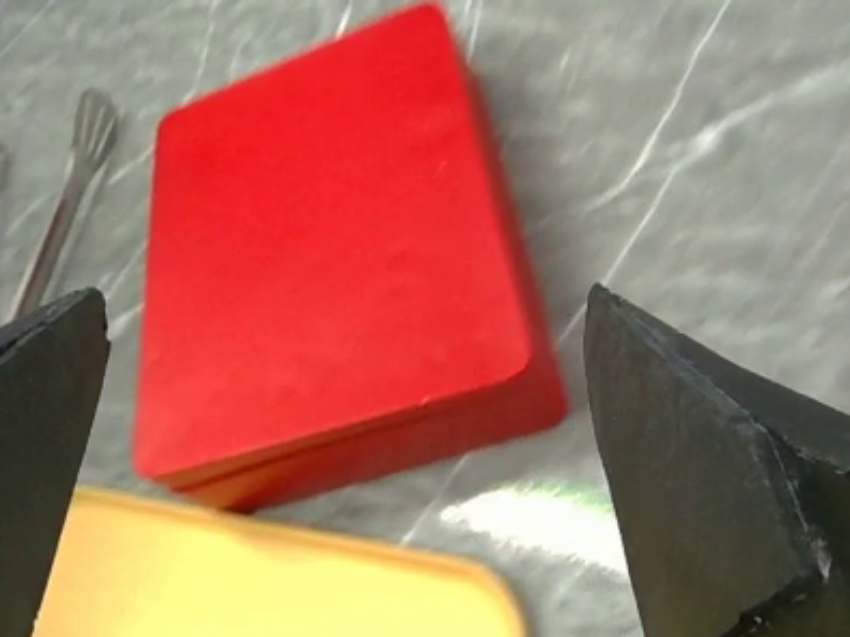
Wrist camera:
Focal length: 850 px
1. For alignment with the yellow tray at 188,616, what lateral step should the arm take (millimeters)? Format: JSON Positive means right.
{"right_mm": -88}
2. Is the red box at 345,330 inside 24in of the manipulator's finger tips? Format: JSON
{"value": true}
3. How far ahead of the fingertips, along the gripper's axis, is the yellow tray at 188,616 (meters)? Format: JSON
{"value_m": 0.033}
